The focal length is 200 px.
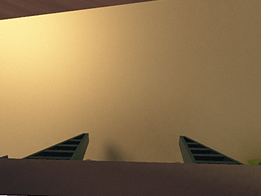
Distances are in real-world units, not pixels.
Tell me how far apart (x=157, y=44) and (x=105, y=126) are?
0.233ft

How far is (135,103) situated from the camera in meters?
0.150

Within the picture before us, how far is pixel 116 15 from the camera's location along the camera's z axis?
15.2 centimetres

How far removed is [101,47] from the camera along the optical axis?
152 millimetres

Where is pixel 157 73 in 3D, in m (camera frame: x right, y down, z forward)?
(0.020, -0.018, 0.150)

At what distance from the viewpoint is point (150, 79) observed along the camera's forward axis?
0.493 ft

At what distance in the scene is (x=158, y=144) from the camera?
149mm

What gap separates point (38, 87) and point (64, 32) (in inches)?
1.76

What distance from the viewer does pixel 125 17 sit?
15.2 cm

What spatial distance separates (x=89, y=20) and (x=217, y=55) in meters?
0.098

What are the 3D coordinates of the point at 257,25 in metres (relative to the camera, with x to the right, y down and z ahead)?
(0.095, -0.054, 0.150)

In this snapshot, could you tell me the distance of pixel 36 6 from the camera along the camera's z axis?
154 millimetres

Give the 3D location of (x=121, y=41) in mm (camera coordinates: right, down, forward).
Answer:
(-6, -42, 152)

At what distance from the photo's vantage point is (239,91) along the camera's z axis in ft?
0.489

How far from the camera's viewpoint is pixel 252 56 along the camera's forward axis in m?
0.150

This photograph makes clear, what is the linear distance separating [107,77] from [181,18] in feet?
0.230
